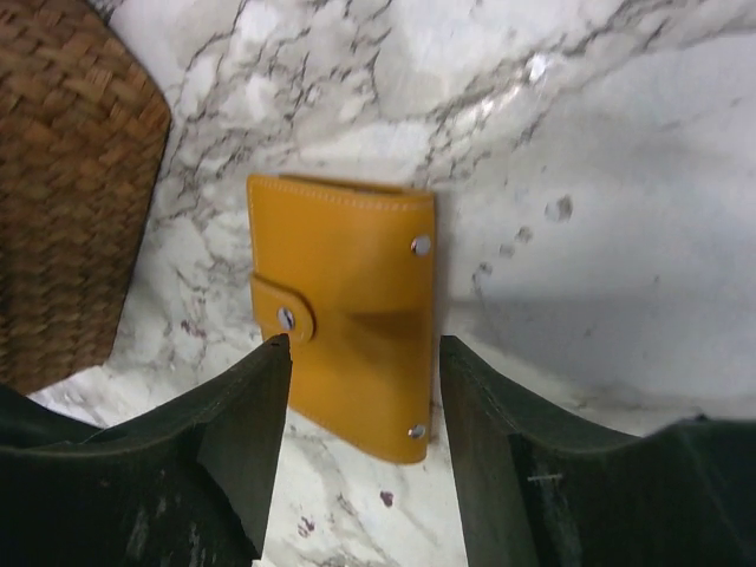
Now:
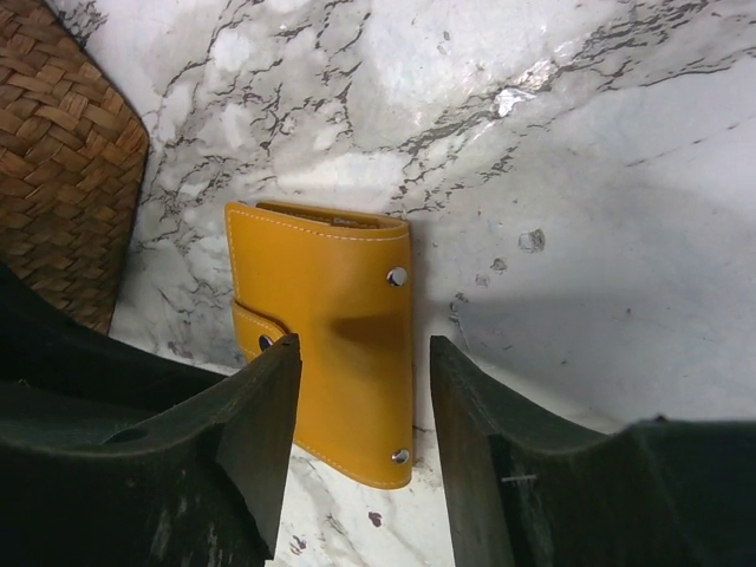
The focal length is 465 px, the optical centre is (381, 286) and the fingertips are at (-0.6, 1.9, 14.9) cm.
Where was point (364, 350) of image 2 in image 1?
[383, 322]
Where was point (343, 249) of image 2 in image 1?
[366, 220]
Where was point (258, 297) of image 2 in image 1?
[278, 269]
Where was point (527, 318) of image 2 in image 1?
[551, 289]
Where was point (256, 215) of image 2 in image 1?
[279, 186]
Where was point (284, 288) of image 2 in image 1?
[304, 259]
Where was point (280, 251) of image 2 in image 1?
[302, 221]
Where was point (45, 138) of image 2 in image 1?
[70, 109]
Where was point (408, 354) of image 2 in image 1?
[428, 326]
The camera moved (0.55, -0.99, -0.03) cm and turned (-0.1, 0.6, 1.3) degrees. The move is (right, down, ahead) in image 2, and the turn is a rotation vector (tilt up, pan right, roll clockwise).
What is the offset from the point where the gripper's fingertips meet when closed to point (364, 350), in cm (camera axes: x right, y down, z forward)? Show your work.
Match in image 1: (383, 322)
Lens distortion: small
Corrected for the turn = (383, 322) rotated by (0.1, -0.6, -1.3) degrees = (379, 321)
Parallax in y = 321 - 350 = -29 px
Pixels from centre = 321 - 286 = 35 px
Depth = (focal length × move down - pixels from centre × move ahead) / parallax = (465 × (-0.99) - 35 × (-0.03)) / (-29) = (-460.35 - (-1.05)) / (-29) = -459.3 / (-29) = 15.8 cm
Right of the camera = (x - centre x) × depth / focal length = (364 - 381) × 15.8 / 465 = -0.6 cm
Down from the camera = (y - centre y) × depth / focal length = (350 - 286) × 15.8 / 465 = 2.2 cm
From the fingertips = (right, down, depth) - fingertips = (-0.6, 2.2, 15.8) - (-0.6, 1.9, 14.9) = (0.0, 0.3, 0.9) cm
Between the fingers? yes
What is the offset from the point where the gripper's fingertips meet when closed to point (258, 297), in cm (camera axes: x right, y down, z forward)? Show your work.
Match in image 1: (278, 269)
Lens distortion: small
Corrected for the turn = (278, 269) rotated by (0.1, -0.6, -1.3) degrees = (273, 271)
Parallax in y = 271 - 297 = -26 px
Pixels from centre = 271 - 286 = -15 px
Depth = (focal length × move down - pixels from centre × move ahead) / parallax = (465 × (-0.99) - (-15) × (-0.03)) / (-26) = (-460.35 - 0.45) / (-26) = -460.8 / (-26) = 17.7 cm
Right of the camera = (x - centre x) × depth / focal length = (258 - 381) × 17.7 / 465 = -4.7 cm
Down from the camera = (y - centre y) × depth / focal length = (297 - 286) × 17.7 / 465 = 0.4 cm
From the fingertips = (right, down, depth) - fingertips = (-4.7, 0.4, 17.7) - (-0.6, 1.9, 14.9) = (-4.1, -1.5, 2.8) cm
Between the fingers? no
